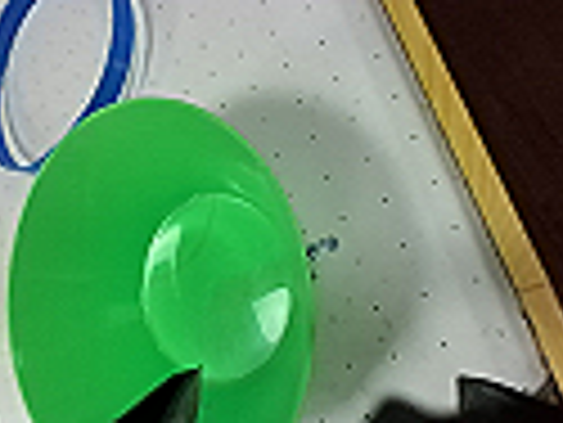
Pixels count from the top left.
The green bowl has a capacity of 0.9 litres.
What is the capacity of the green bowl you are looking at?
The green bowl has a capacity of 0.9 litres.
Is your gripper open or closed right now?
My gripper looks open, with its dark fingers spread apart at the bottom of the view.
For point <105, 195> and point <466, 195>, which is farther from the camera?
point <105, 195>
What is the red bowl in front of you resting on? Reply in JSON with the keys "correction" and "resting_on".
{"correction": "The bowl is green, not red.", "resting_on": "a white surface with small dark dots"}
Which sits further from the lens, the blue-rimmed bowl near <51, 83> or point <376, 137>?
blue-rimmed bowl near <51, 83>
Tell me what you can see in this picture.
A shiny green bowl sits on a white surface dotted with small dark marks, with a blue-rimmed clear item at the upper left, a wooden edge on the right, and dark gripper fingers at the bottom.
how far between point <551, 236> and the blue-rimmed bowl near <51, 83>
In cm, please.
87.9
